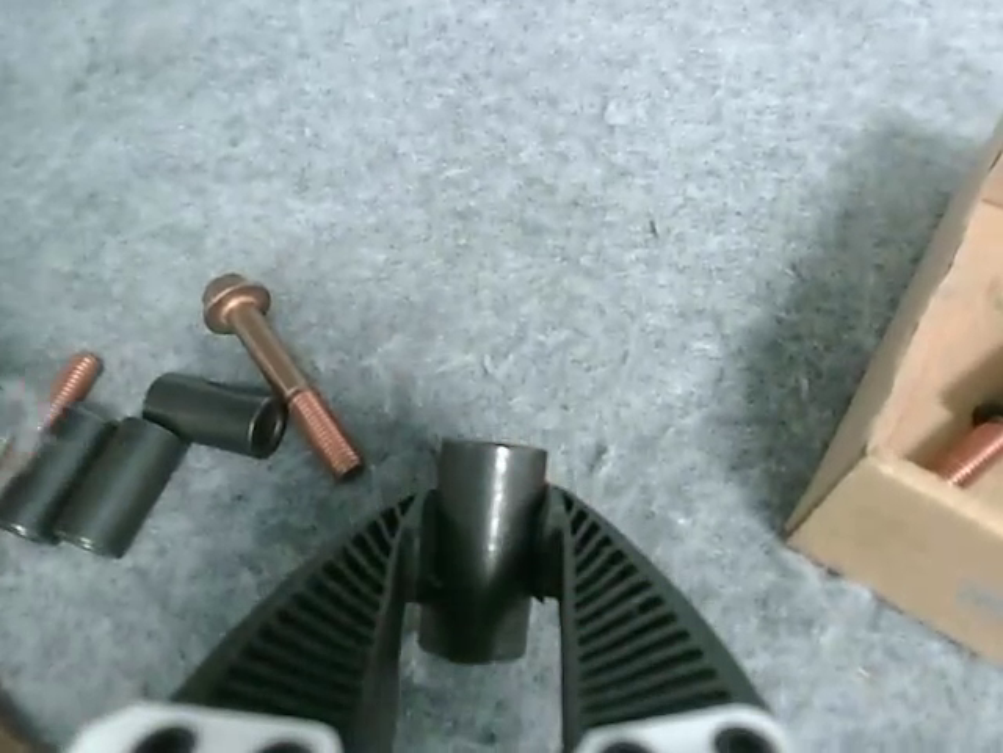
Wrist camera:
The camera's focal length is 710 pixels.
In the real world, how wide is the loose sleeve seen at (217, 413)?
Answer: 17 millimeters, roughly.
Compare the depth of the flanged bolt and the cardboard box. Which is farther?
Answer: The flanged bolt, it's more distant.
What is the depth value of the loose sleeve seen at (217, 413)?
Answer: I'd estimate 188 millimeters.
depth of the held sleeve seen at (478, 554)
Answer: Close to 119 millimeters.
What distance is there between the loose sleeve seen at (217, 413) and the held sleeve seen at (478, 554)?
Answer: Straight line: 103 millimeters.
